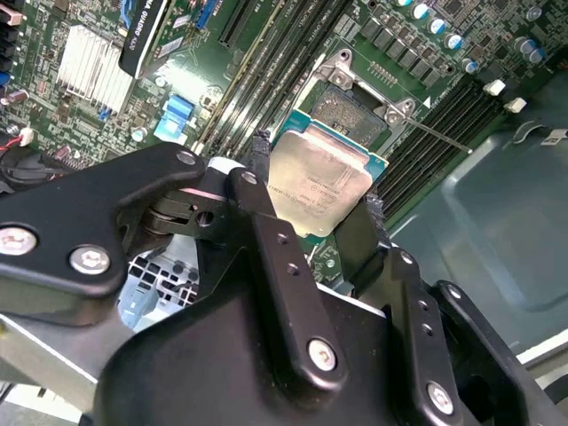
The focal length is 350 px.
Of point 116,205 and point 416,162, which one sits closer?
point 116,205

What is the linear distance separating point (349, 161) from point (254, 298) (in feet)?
0.27

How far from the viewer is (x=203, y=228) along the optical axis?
0.343 feet

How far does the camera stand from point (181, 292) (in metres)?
0.34

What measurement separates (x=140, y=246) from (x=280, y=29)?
0.580 feet

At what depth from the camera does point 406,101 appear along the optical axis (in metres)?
0.24

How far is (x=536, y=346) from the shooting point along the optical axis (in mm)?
147

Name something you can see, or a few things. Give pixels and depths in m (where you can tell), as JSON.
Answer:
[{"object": "thin lever rod", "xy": [437, 135]}, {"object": "cpu", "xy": [319, 182], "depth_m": 0.143}]

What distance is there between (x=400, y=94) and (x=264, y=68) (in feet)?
0.30

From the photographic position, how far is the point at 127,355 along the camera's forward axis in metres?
0.05

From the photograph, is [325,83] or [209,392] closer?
[209,392]

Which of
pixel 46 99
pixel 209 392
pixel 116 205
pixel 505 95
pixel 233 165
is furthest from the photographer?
pixel 46 99

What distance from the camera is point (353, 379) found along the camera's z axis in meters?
0.07

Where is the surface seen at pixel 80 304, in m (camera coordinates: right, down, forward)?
(-0.033, 0.015, 0.057)

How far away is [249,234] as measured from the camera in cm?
8.6

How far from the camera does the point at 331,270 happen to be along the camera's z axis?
12.98 inches

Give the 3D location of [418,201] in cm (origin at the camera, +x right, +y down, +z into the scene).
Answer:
(10.9, -0.8, 28.2)

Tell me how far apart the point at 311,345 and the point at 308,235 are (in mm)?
101
